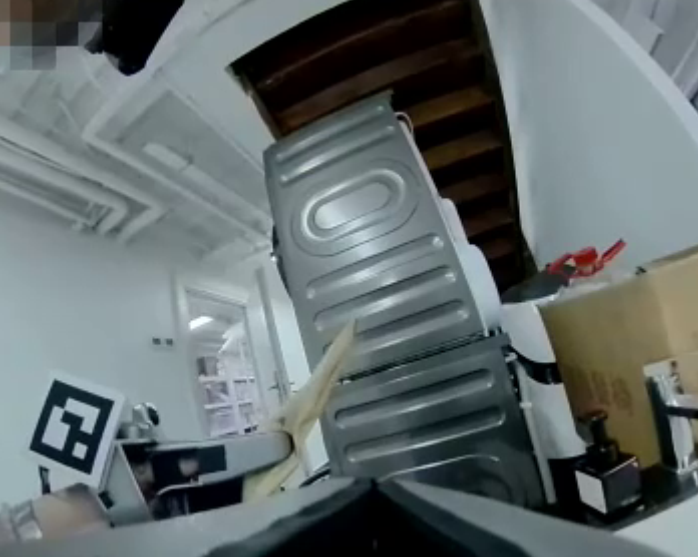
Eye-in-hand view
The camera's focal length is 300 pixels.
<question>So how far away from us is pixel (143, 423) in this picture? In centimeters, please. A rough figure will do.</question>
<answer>I'd estimate 19 centimeters.</answer>
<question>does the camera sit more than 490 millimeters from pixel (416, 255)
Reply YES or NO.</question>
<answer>YES</answer>
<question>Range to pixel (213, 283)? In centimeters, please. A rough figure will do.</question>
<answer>Depth: 276 centimeters.</answer>
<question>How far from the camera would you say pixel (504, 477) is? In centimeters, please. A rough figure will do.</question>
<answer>Roughly 56 centimeters.</answer>
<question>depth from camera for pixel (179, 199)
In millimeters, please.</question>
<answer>That's 2154 millimeters.</answer>
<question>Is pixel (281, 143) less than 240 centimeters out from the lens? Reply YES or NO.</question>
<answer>YES</answer>
